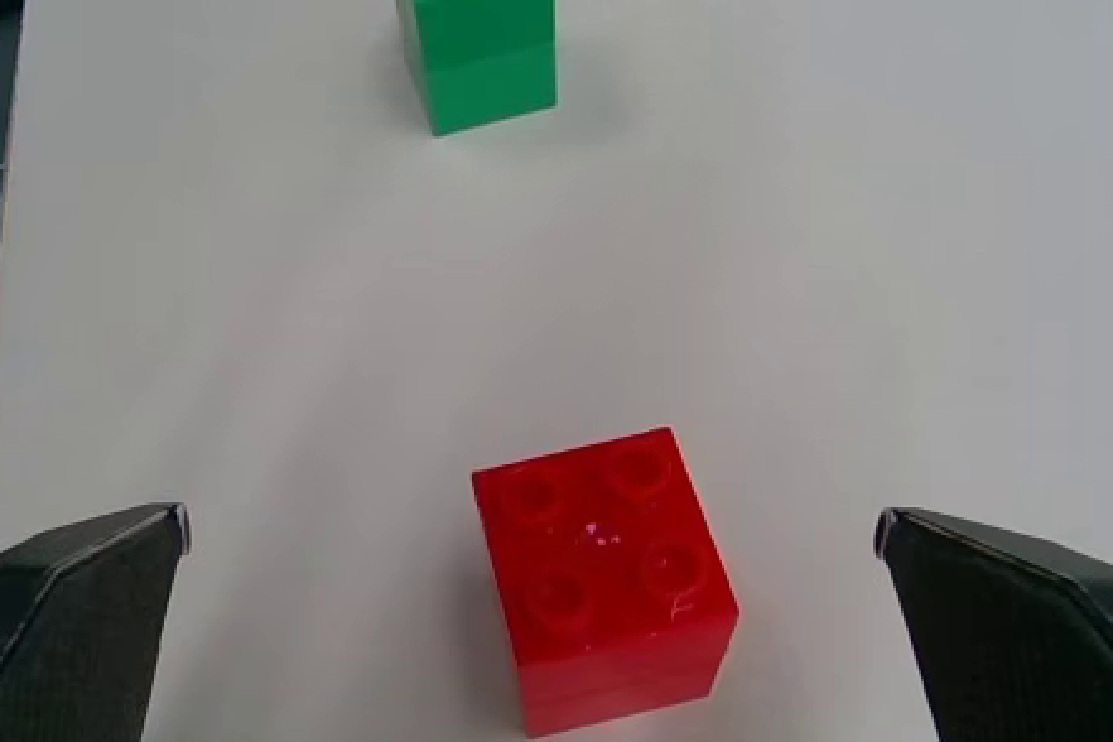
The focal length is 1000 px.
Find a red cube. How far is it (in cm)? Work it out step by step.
Position in the image: (606, 569)
Edges: (502, 605), (718, 554)
Size in pixels = sqrt((718 - 502)**2 + (605 - 554)**2) = 222 px
Real size ~ 2.9 cm
Depth = focal length * real size / size in pixels = 1000 * 2.9 / 222 = 13.1 cm
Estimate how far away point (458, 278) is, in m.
0.211
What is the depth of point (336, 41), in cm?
26.0
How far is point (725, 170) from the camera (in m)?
0.221
